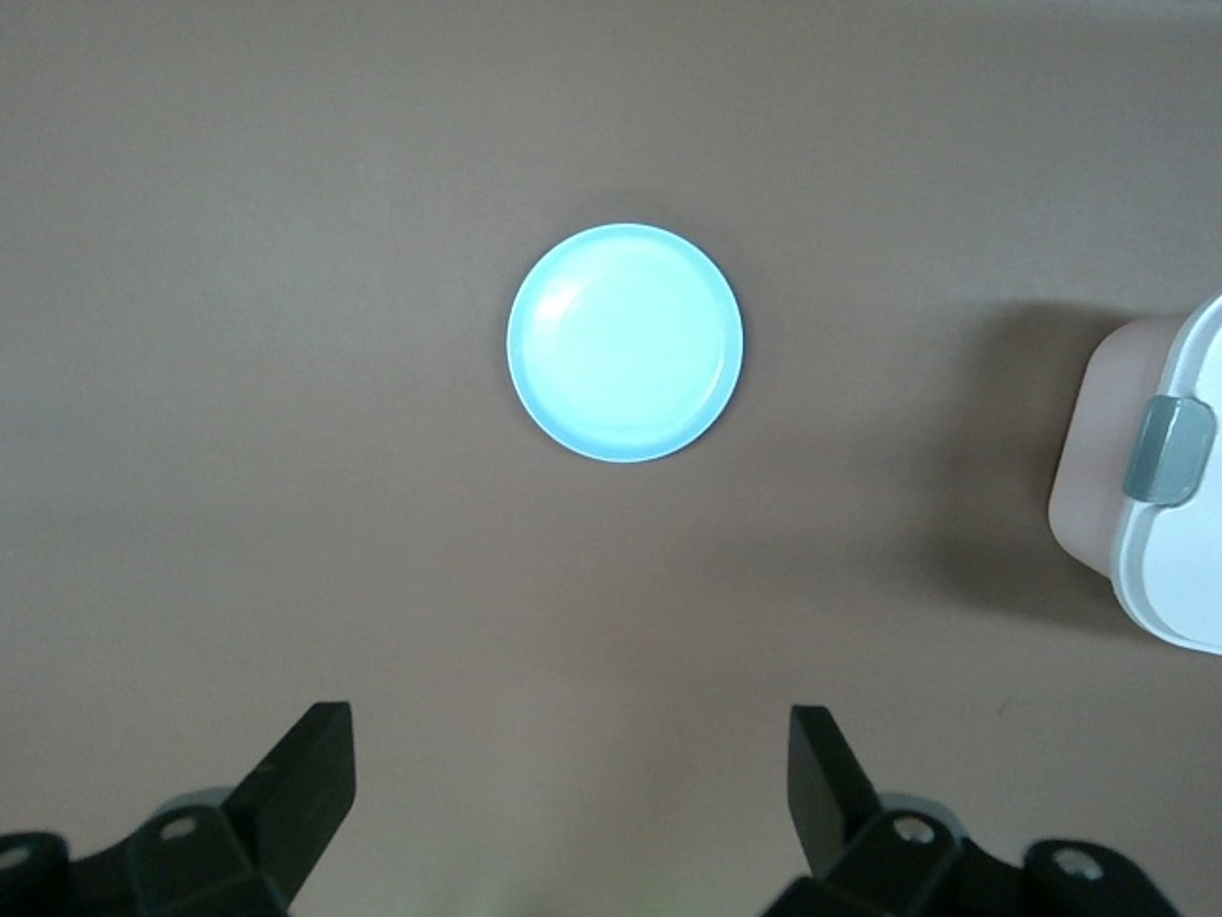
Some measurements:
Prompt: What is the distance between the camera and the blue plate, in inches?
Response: 23.2 inches

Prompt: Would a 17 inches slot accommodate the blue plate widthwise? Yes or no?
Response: yes

